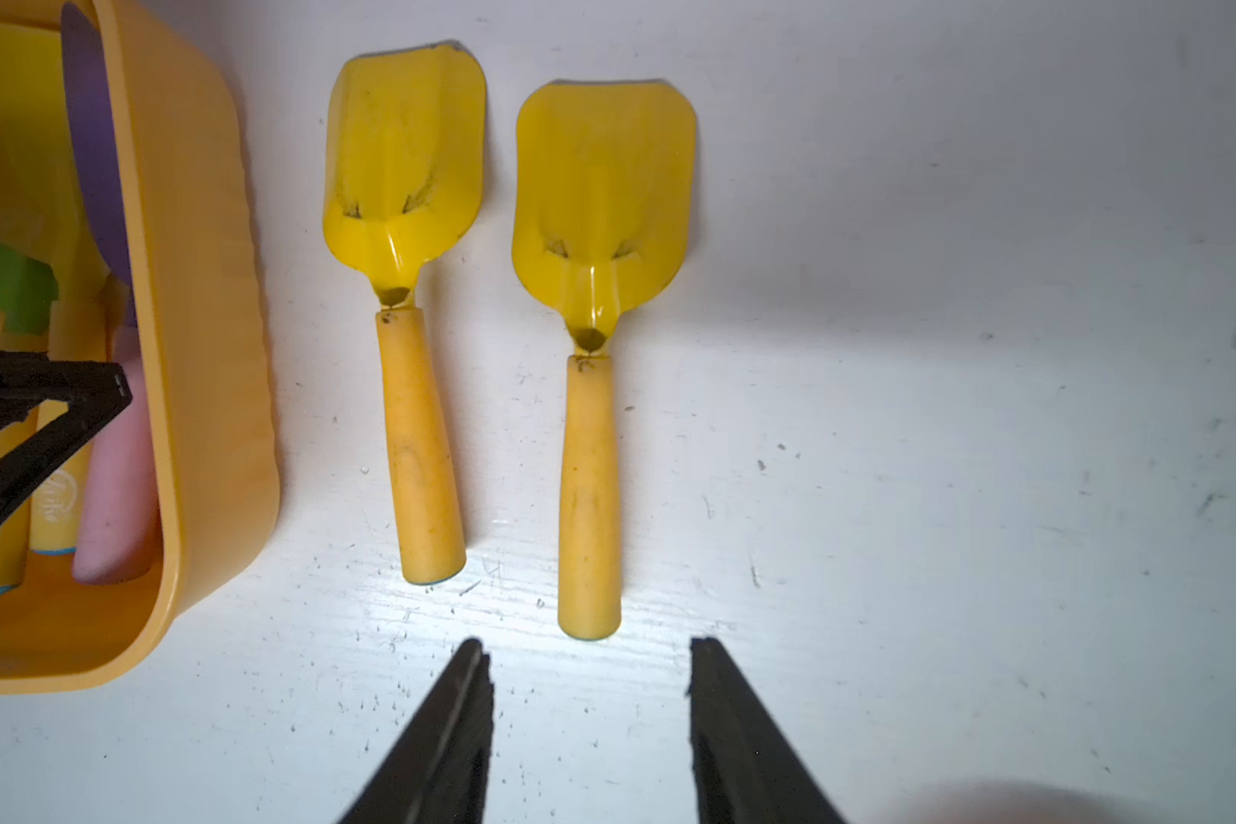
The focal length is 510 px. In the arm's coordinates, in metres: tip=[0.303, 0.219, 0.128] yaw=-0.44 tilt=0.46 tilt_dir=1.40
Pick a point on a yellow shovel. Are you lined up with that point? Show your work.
Yellow shovel: pixel (605, 140)
Where the gripper would land: (619, 513)
Offset right in the picture ≈ -0.007 m
Offset up in the picture ≈ 0.129 m
Picture right, in the arm's axes = (cos(yaw), sin(yaw)) = (cos(-0.44), sin(-0.44)) = (0.905, -0.426)
Picture up, in the arm's axes = (-sin(yaw), cos(yaw)) = (0.426, 0.905)
Move = offset right × picture right + offset up × picture up = -0.007 × (0.905, -0.426) + 0.129 × (0.426, 0.905) = (0.049, 0.120) m
Target = tip + move = (0.303, 0.219) + (0.049, 0.120) = (0.352, 0.339) m
Distance to move = √(0.049² + 0.120²) = 0.130 m
Lined up (within 0.02 m)? 0.130 ≥ 0.02, so no
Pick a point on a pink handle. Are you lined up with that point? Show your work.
Pink handle: pixel (116, 549)
Where the gripper would land: (619, 513)
Offset right in the picture ≈ -0.201 m
Offset up in the picture ≈ -0.019 m
Picture right, in the arm's axes = (cos(yaw), sin(yaw)) = (cos(-0.44), sin(-0.44)) = (0.905, -0.426)
Picture up, in the arm's axes = (-sin(yaw), cos(yaw)) = (0.426, 0.905)
Move = offset right × picture right + offset up × picture up = -0.201 × (0.905, -0.426) + (-0.019) × (0.426, 0.905) = (-0.190, 0.068) m
Target = tip + move = (0.303, 0.219) + (-0.190, 0.068) = (0.113, 0.287) m
Distance to move = √((-0.190)² + 0.068²) = 0.202 m
Lined up (within 0.02 m)? 0.202 ≥ 0.02, so no
